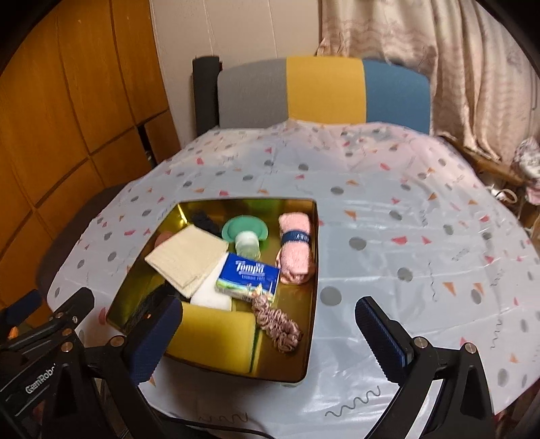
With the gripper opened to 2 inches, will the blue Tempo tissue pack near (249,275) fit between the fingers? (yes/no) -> No
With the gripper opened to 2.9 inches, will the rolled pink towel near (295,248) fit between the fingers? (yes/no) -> Yes
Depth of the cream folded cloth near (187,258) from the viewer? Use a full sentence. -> The distance from the camera to the cream folded cloth near (187,258) is 27.5 centimetres.
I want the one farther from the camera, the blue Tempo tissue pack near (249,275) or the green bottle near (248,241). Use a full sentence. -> When the blue Tempo tissue pack near (249,275) and the green bottle near (248,241) are compared by camera distance, the farther is the green bottle.
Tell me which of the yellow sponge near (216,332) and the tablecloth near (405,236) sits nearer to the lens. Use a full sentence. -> Weighing the yellow sponge near (216,332) against the tablecloth near (405,236) for camera distance, the nearer is the yellow sponge.
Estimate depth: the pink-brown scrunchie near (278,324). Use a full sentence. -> The pink-brown scrunchie near (278,324) has a depth from the camera of 22.8 centimetres.
